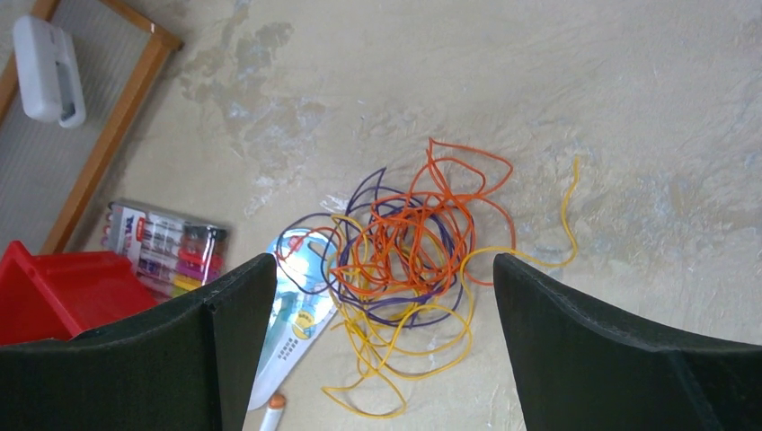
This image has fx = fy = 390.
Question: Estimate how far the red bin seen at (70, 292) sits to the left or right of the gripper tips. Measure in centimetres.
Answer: 23.4 cm to the left

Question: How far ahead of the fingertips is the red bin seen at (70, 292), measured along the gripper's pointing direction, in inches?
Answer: about 2.2 in

